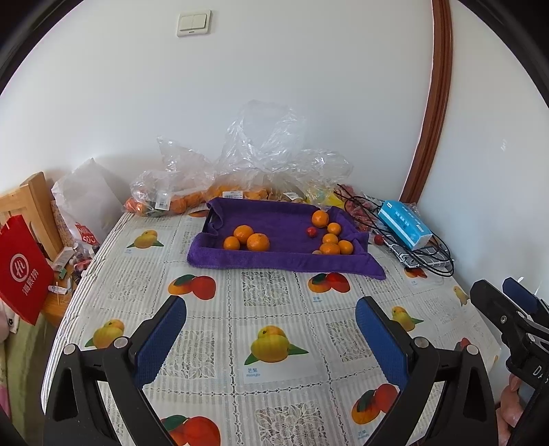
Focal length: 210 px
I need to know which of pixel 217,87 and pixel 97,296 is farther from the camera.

Pixel 217,87.

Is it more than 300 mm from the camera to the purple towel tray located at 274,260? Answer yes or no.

Yes.

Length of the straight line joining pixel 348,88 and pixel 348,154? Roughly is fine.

221 mm.

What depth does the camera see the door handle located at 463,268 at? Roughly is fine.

Not in this picture.

